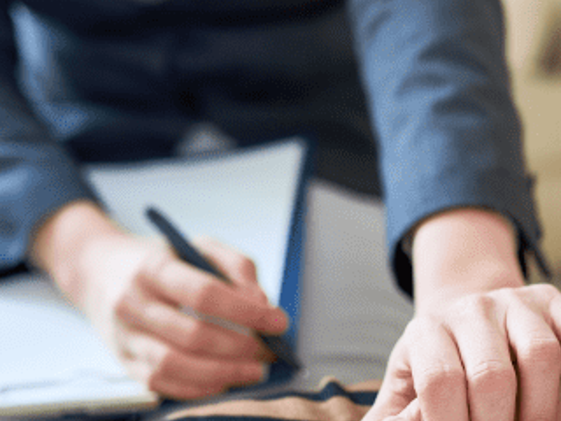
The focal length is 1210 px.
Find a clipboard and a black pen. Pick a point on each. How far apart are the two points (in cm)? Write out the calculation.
Clipboard: at (51, 335), depth ≈ 74.8 cm
Black pen: at (209, 269), depth ≈ 70.2 cm
Gap in the image plane ≈ 11.4 cm
Depth gap = 74.8 − 70.2 = 4.6 cm
Total distance = √(gap in the image plane² + depth gap²) = √(11.4² + 4.6²) = 12.3 cm
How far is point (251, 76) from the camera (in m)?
0.88
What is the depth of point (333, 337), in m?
0.76
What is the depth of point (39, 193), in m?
0.79
